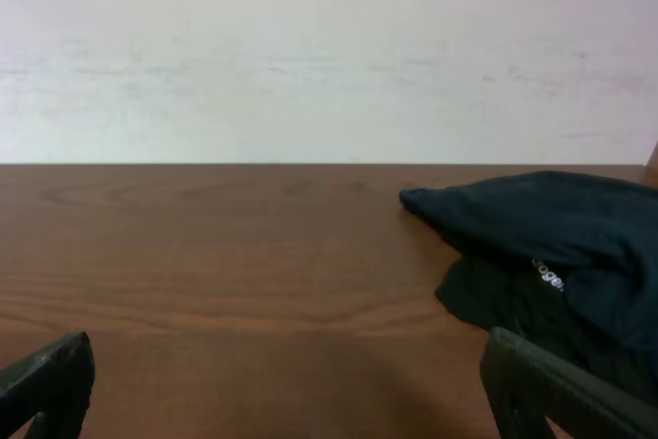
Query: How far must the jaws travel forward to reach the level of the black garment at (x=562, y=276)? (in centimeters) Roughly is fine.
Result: 20 centimeters.
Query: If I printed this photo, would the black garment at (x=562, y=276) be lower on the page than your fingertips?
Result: No.
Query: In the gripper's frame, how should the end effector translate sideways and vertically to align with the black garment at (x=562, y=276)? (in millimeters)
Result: Right: 222 millimeters, down: 102 millimeters.
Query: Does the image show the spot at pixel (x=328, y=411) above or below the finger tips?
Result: Below.
